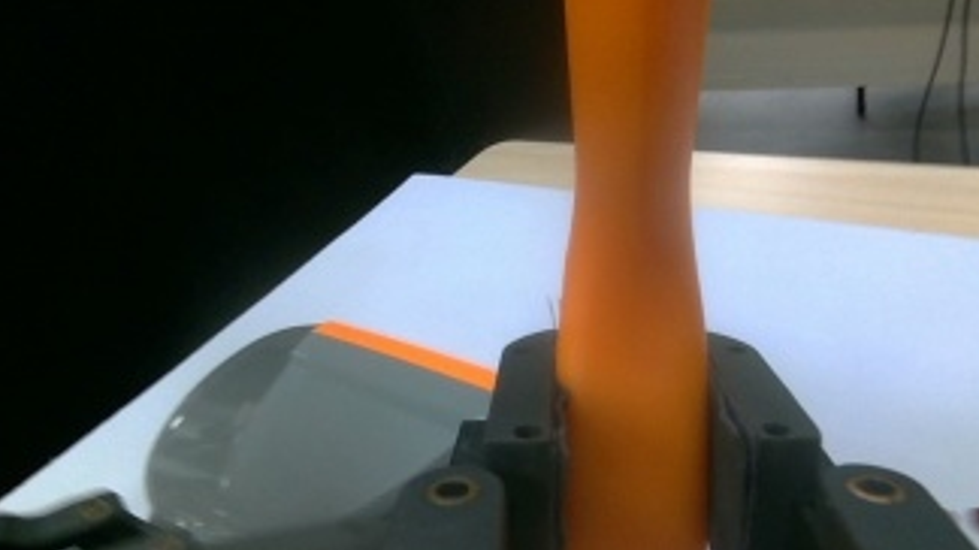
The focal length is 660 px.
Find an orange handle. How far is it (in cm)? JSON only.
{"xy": [633, 342], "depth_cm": 8.4}
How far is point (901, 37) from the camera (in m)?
1.200
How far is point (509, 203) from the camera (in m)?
0.481
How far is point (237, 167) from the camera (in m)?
0.850
